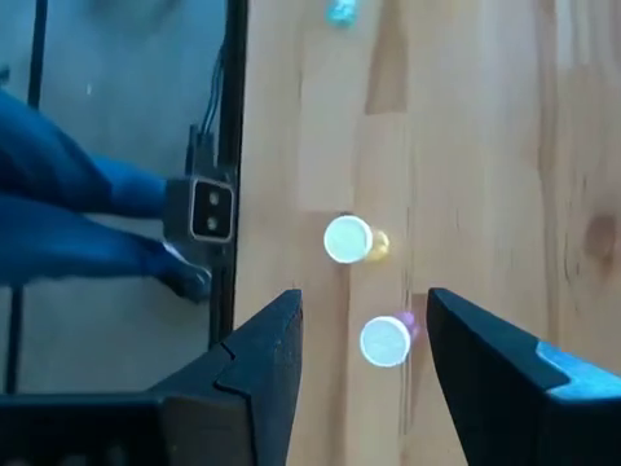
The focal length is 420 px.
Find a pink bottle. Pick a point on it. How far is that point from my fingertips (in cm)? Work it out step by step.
Where the fingertips would meet: at (373, 306), depth: about 10.9 cm
Pink bottle: at (384, 339), depth: about 22.3 cm
Ahead = object depth - fingertip depth = 22.3 - 10.9 = 11.4 cm
Right of the fingertips: about 1.7 cm
Down from the fingertips: about 3.7 cm
Distance = sqrt(ahead^2 + right^2 + down^2) = sqrt(11.4^2 + 1.7^2 + 3.7^2) = 12.1 cm
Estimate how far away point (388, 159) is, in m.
0.294
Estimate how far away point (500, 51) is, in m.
0.275
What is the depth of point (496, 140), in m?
0.271
